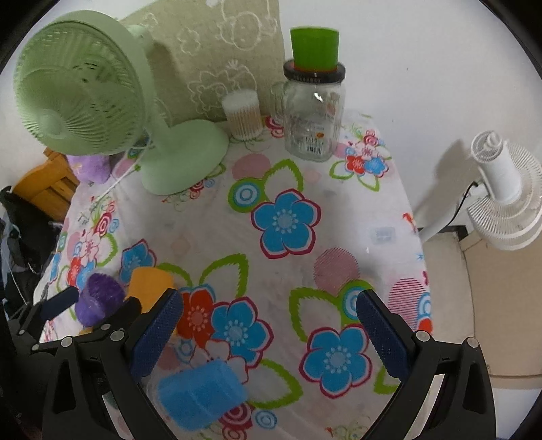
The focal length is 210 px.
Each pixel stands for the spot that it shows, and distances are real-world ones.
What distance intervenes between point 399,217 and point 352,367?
0.645 feet

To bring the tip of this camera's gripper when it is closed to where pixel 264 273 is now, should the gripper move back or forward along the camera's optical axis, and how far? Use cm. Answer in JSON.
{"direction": "forward", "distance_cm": 10.4}

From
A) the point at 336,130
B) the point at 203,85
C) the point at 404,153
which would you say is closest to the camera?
the point at 336,130

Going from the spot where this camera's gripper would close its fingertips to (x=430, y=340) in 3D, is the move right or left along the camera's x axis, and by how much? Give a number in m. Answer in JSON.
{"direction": "right", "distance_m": 0.063}

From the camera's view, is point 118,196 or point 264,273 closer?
point 264,273

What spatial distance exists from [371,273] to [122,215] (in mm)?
393

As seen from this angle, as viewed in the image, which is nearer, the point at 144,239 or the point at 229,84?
the point at 144,239

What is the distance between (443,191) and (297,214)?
67.4cm

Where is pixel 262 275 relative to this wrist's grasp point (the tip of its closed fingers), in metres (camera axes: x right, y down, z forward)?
(-0.009, 0.013, 0.104)

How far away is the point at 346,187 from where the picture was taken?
26.9 cm

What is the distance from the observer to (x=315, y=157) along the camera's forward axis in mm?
280

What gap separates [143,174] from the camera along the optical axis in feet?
1.04

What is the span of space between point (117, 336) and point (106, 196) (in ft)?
1.33

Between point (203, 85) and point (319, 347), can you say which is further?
point (203, 85)

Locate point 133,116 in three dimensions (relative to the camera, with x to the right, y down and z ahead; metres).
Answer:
(-0.136, -0.115, 0.152)

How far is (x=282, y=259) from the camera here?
238mm

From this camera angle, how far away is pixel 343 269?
8.82 inches

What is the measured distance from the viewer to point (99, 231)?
29.8 centimetres

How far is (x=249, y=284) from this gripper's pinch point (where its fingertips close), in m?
0.11

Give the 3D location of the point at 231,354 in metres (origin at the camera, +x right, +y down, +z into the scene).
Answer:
(-0.041, 0.135, 0.199)

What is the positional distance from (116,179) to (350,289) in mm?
473

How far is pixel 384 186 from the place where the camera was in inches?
10.34

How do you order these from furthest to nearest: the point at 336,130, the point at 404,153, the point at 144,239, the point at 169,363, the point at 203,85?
the point at 404,153 > the point at 203,85 > the point at 144,239 > the point at 336,130 > the point at 169,363

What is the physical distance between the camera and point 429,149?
400 millimetres

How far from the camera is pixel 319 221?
0.25 meters

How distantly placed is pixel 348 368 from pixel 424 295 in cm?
12.8

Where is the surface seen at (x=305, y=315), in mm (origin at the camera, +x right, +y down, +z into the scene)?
(39, 90, 209)
